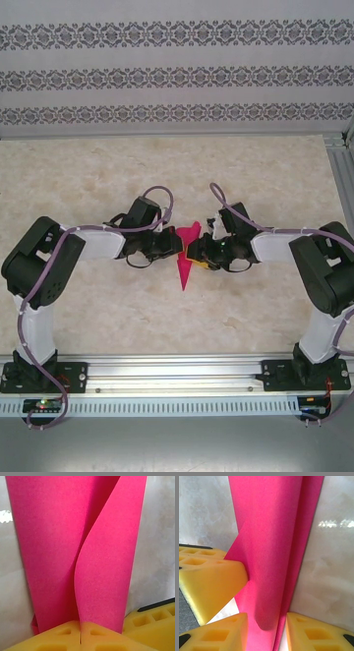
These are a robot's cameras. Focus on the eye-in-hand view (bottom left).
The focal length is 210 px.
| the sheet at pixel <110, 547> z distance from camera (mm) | 95 |
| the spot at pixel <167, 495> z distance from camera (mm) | 157 |
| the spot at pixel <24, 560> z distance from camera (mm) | 78 |
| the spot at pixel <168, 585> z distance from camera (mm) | 191 |
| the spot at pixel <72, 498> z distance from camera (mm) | 83 |
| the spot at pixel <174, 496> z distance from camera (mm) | 167 |
